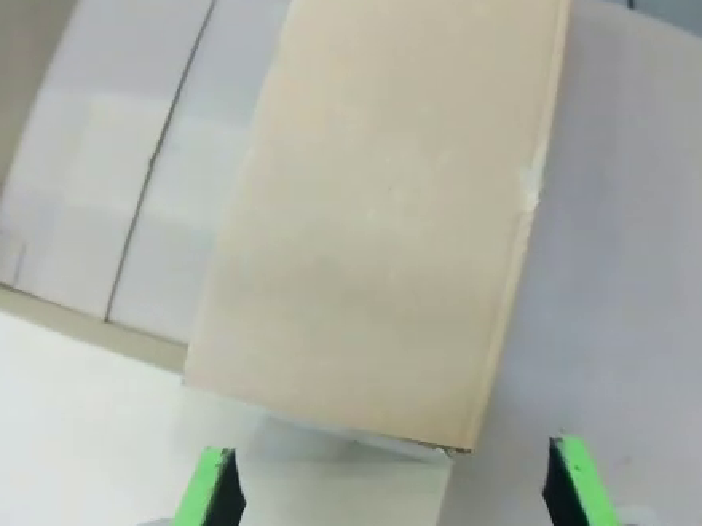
The distance from the camera to the spot at pixel (90, 517) is 23.4 cm.
As far as I can tell, the spot at pixel (616, 222) is 33.8 cm from the camera.
The distance between the lens and the spot at pixel (696, 300) is 32.7 cm.
